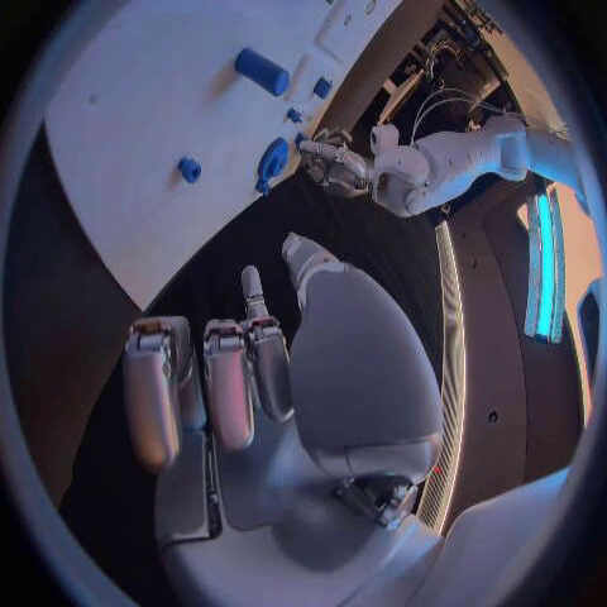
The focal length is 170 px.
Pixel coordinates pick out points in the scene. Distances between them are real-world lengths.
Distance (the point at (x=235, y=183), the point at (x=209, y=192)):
5.2 centimetres
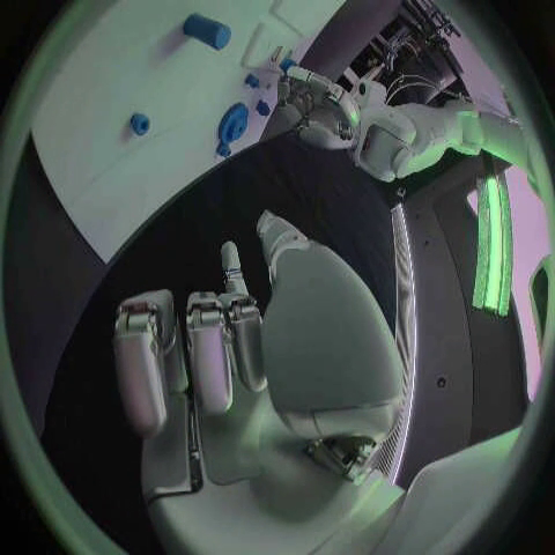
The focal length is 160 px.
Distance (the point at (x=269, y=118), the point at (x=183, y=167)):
24.5 centimetres
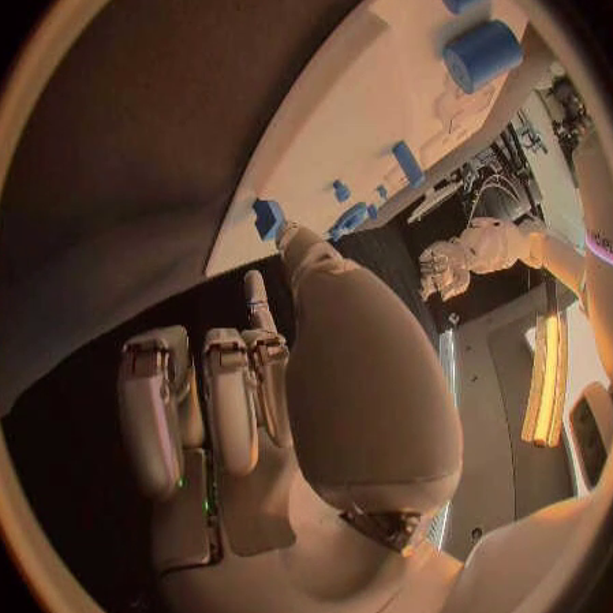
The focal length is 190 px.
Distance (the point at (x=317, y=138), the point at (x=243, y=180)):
5.6 centimetres
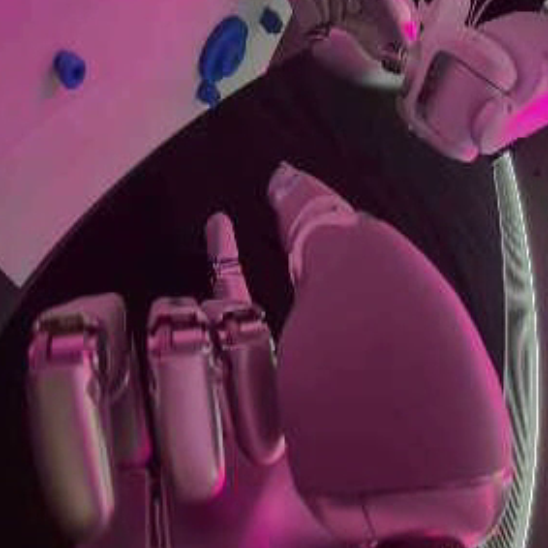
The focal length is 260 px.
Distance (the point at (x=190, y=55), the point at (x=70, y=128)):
11.7 centimetres
